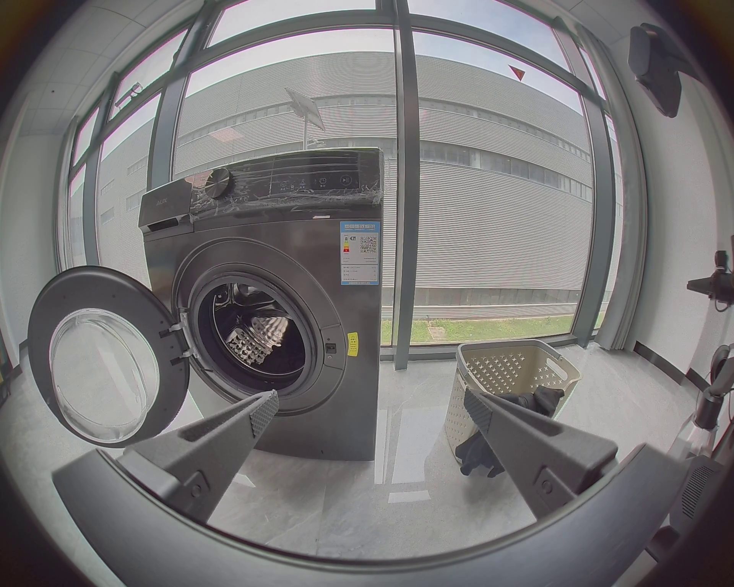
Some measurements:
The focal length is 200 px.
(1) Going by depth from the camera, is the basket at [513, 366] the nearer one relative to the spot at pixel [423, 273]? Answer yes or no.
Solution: Yes
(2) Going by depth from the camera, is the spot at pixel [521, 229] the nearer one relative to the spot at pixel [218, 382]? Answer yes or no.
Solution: No
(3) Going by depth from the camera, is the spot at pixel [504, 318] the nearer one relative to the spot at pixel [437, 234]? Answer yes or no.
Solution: No
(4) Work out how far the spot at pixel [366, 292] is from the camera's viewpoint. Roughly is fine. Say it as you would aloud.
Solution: Fourteen inches
